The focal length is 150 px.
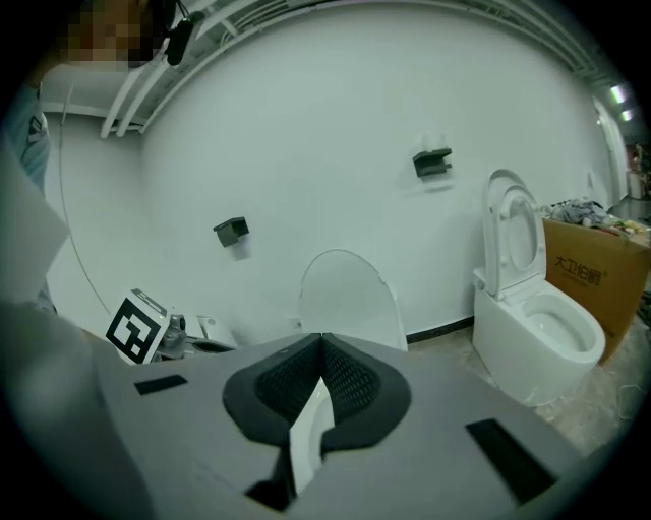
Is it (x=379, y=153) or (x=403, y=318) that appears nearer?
(x=379, y=153)

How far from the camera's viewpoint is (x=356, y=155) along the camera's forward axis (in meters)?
0.645

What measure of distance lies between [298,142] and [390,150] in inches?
17.78

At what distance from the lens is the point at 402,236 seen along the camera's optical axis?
714 millimetres

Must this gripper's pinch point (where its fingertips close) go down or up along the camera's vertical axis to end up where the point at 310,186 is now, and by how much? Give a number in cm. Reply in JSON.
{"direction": "up", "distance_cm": 40.8}

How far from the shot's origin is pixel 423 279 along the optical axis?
752 mm

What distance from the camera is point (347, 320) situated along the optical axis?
1.729 ft

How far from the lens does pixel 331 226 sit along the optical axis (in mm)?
761

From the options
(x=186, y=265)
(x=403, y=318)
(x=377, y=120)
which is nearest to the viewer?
(x=377, y=120)

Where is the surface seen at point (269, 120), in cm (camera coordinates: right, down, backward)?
(-30.6, -74.8, -63.9)

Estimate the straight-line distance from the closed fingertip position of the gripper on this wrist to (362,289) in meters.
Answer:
0.409

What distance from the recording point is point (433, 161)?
56.2 centimetres

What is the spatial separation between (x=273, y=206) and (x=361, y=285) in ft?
2.013

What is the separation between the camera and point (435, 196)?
63.0 cm

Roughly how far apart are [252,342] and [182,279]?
86.5 cm

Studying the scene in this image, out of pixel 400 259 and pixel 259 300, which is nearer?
pixel 400 259

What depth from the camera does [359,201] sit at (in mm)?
705

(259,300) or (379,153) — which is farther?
(259,300)

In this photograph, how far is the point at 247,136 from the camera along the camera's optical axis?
2.226ft

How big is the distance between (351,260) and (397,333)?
0.293 m

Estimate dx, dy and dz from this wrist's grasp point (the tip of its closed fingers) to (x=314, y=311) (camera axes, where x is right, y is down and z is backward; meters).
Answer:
(-0.033, 0.151, -0.458)

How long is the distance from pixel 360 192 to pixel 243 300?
1012 millimetres

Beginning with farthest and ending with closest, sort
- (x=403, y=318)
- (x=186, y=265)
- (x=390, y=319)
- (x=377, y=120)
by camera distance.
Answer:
(x=186, y=265) → (x=403, y=318) → (x=377, y=120) → (x=390, y=319)

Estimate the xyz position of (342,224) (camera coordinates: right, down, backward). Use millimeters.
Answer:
(84, -163, -749)

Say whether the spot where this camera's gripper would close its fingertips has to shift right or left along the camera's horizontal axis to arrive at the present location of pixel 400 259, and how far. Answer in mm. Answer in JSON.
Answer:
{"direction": "right", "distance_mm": 393}

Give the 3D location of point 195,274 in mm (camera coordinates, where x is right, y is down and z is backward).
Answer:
(-1061, 139, -1035)

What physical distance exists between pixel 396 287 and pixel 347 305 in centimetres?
41.5
